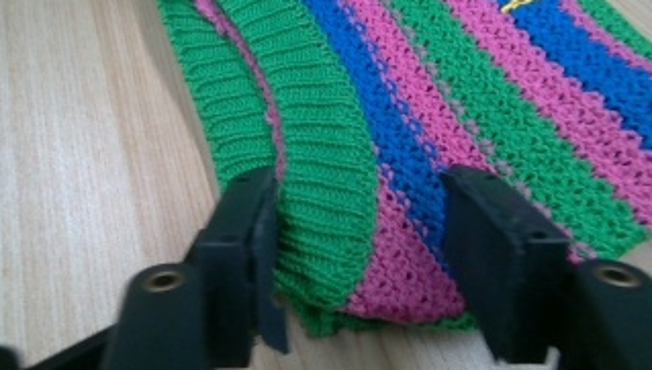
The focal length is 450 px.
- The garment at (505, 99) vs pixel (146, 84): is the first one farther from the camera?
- no
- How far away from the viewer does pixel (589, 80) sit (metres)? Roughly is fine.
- 0.10 m from the camera.
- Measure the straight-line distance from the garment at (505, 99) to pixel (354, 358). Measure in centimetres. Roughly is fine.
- 7 cm or so.
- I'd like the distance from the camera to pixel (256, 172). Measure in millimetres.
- It's about 93 mm away.
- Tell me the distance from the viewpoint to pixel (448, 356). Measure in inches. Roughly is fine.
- Somewhere near 4 in.
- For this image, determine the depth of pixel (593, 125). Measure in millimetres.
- The camera is 95 mm from pixel (593, 125).
